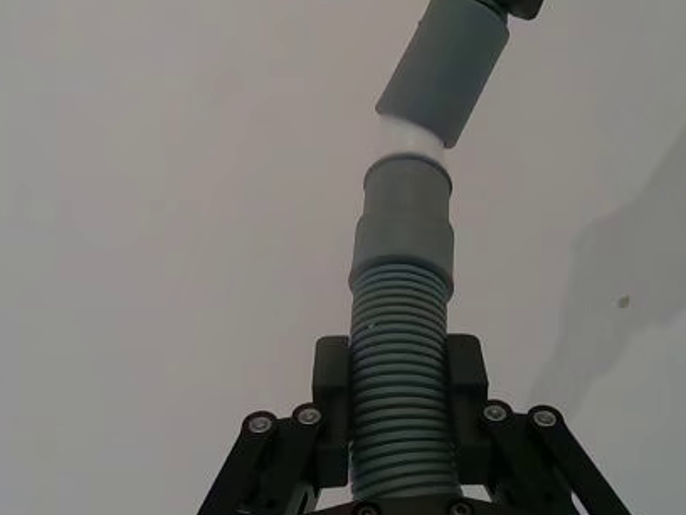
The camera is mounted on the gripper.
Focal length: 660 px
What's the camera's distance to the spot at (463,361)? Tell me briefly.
The z-distance from the camera to the spot at (463,361) is 143 millimeters.
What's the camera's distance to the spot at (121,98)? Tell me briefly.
The z-distance from the camera to the spot at (121,98) is 343 millimeters.
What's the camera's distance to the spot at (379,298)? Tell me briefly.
The z-distance from the camera to the spot at (379,298) is 151 millimeters.
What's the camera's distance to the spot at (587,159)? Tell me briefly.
The z-distance from the camera to the spot at (587,159) is 251 millimeters.
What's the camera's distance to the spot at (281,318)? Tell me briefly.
The z-distance from the camera to the spot at (281,318) is 277 millimeters.
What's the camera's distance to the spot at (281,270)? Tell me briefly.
The z-distance from the camera to the spot at (281,270) is 290 millimeters.
